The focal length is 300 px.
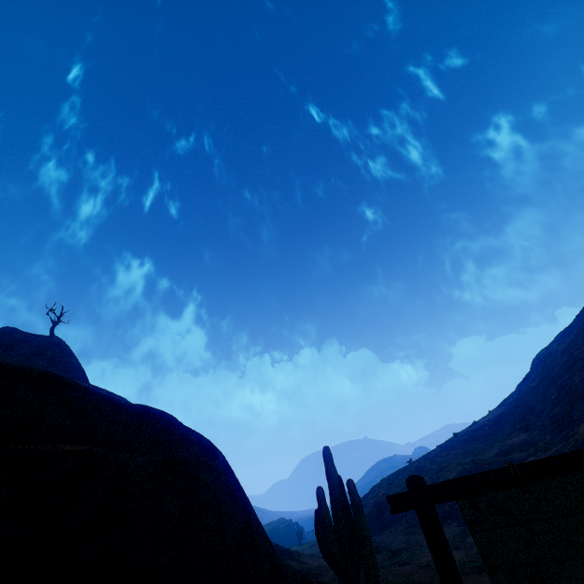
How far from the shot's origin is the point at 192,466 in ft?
23.0

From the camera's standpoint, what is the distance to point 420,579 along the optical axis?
1057cm

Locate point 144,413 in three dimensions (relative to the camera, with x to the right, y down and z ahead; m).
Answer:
(-4.36, 3.58, 8.81)

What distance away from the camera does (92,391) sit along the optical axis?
29.4 ft

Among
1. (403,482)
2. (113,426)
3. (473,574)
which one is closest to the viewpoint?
(113,426)

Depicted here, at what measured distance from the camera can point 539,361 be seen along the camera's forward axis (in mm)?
39459

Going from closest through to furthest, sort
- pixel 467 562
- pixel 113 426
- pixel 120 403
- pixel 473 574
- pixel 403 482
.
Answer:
pixel 113 426, pixel 120 403, pixel 473 574, pixel 467 562, pixel 403 482

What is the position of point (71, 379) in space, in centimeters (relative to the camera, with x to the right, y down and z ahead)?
(-682, 271, 923)

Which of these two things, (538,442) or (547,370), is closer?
(538,442)

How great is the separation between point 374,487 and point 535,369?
27042mm

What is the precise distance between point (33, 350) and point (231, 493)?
27.0m

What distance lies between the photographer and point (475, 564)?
10563 millimetres

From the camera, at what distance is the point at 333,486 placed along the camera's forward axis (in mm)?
9698

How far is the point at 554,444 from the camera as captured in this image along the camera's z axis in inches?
784

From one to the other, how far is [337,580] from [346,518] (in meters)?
7.75

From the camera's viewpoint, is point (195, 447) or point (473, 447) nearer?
point (195, 447)

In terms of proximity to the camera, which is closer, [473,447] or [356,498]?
[356,498]

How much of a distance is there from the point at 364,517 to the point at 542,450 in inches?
730

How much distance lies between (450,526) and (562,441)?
9.09 metres

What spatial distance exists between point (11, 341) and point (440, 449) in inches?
1821

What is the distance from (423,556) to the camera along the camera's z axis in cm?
1497

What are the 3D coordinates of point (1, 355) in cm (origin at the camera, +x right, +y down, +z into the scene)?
(-2236, 488, 2295)

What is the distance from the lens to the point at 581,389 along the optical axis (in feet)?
69.1
